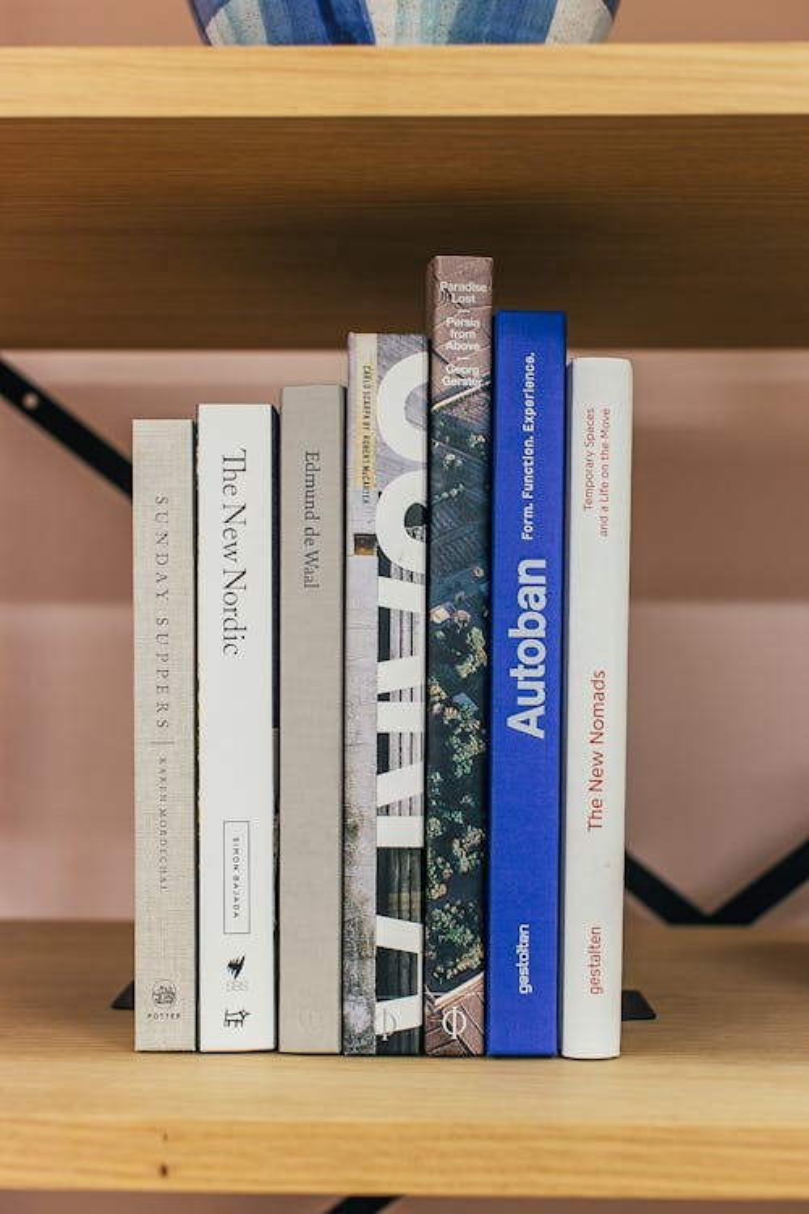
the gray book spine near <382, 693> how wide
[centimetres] 2.7 cm.
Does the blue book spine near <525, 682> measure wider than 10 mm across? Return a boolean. True
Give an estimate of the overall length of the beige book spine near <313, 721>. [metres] 0.249 m.
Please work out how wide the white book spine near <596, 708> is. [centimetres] 2.2 cm.
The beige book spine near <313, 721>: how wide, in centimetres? 2.2 cm.
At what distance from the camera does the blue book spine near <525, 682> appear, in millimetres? 701 mm.
